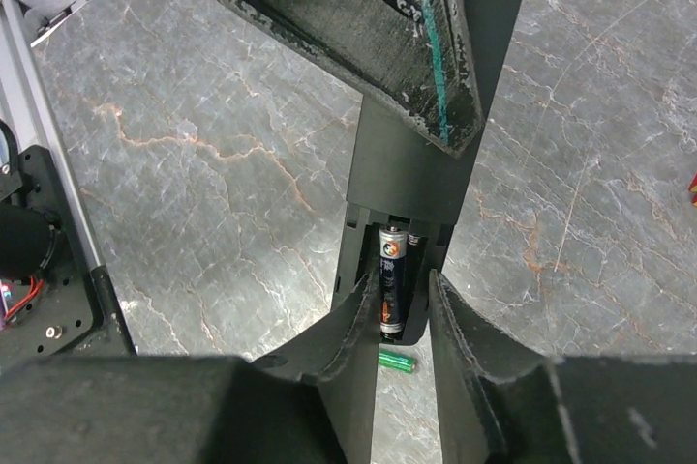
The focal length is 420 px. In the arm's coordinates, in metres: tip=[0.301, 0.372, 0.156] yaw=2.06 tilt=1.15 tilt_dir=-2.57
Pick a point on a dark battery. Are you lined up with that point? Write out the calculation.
Dark battery: at (391, 236)
Going straight down, the gripper lands at: (404, 281)
Error right in the image: about -0.001 m
Error up in the image: about 0.013 m
Image right, in the arm's axes = (cos(yaw), sin(yaw)) = (cos(2.06), sin(2.06)) = (-0.470, 0.883)
Image up, in the arm's axes = (-sin(yaw), cos(yaw)) = (-0.883, -0.470)
Move = error right * image right + error up * image up = -0.001 * (-0.470, 0.883) + 0.013 * (-0.883, -0.470) = (-0.011, -0.007) m
Target = tip + move = (0.301, 0.372) + (-0.011, -0.007) = (0.290, 0.365) m
Length of the move = sqrt((-0.011)^2 + (-0.007)^2) = 0.013 m
Lined up (within 0.02 m)? 0.013 < 0.02, so yes
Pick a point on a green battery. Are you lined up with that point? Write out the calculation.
Green battery: at (397, 362)
Going straight down, the gripper lands at: (404, 281)
Error right in the image: about -0.034 m
Error up in the image: about -0.034 m
Image right, in the arm's axes = (cos(yaw), sin(yaw)) = (cos(2.06), sin(2.06)) = (-0.470, 0.883)
Image up, in the arm's axes = (-sin(yaw), cos(yaw)) = (-0.883, -0.470)
Move = error right * image right + error up * image up = -0.034 * (-0.470, 0.883) + (-0.034) * (-0.883, -0.470) = (0.046, -0.014) m
Target = tip + move = (0.301, 0.372) + (0.046, -0.014) = (0.347, 0.358) m
Length of the move = sqrt(0.046^2 + (-0.014)^2) = 0.048 m
Lined up (within 0.02 m)? 0.048 >= 0.02, so no
